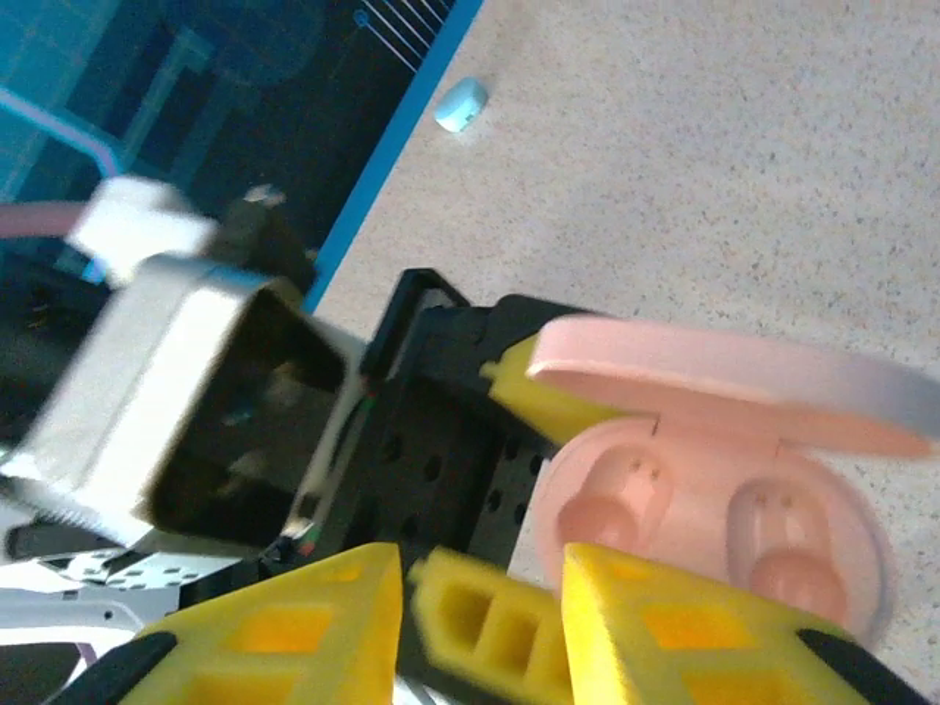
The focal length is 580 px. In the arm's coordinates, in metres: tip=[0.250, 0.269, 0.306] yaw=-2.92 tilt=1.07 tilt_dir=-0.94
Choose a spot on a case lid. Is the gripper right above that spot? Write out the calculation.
Case lid: pixel (804, 395)
Going straight down, the gripper lands at: (545, 583)
Error right in the image: about 0.052 m
Error up in the image: about 0.015 m
Image right, in the arm's axes = (cos(yaw), sin(yaw)) = (cos(-2.92), sin(-2.92)) = (-0.976, -0.220)
Image up, in the arm's axes = (-sin(yaw), cos(yaw)) = (0.220, -0.976)
Move = error right * image right + error up * image up = 0.052 * (-0.976, -0.220) + 0.015 * (0.220, -0.976) = (-0.047, -0.026) m
Goal = tip + move = (0.250, 0.269) + (-0.047, -0.026) = (0.203, 0.243) m
Distance to move = sqrt((-0.047)^2 + (-0.026)^2) = 0.054 m
Lined up (within 0.02 m)? 0.054 >= 0.02, so no
